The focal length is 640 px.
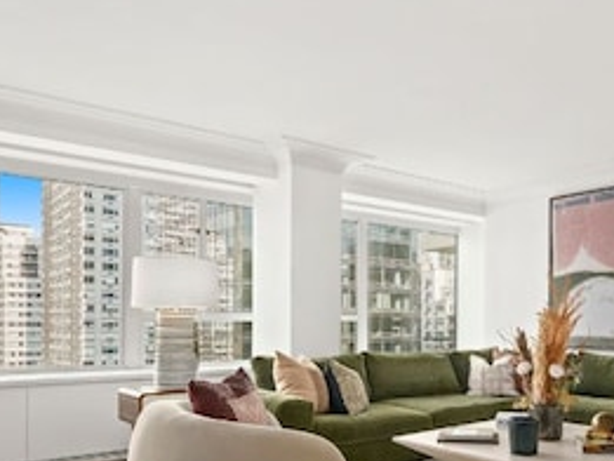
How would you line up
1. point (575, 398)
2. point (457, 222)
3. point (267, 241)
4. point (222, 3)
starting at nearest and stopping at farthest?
point (222, 3) < point (575, 398) < point (267, 241) < point (457, 222)

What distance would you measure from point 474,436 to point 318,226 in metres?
2.73

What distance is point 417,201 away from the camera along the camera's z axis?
6.86 meters

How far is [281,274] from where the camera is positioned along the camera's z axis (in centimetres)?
575

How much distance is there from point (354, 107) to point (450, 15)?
1479 millimetres

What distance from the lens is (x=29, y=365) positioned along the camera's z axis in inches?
206

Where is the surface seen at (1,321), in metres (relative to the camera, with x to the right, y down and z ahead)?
(-2.27, 0.72, 5.17)

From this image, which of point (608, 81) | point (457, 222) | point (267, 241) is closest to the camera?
point (608, 81)

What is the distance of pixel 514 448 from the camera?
311 cm

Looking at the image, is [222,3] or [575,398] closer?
[222,3]

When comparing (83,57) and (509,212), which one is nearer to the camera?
(83,57)

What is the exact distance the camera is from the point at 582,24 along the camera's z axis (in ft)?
10.5

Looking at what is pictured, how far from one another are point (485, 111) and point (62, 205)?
3.40 metres

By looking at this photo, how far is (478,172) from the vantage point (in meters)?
6.36

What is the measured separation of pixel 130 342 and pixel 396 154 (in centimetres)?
281

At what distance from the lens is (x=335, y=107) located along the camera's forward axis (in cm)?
466

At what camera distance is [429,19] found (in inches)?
129

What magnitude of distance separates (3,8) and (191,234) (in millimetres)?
2903

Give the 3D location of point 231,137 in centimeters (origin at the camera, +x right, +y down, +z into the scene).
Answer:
(-57, -72, 555)

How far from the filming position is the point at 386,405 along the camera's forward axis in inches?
191

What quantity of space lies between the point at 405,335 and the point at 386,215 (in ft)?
4.54

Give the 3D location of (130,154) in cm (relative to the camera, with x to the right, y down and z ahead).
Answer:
(-131, -55, 531)
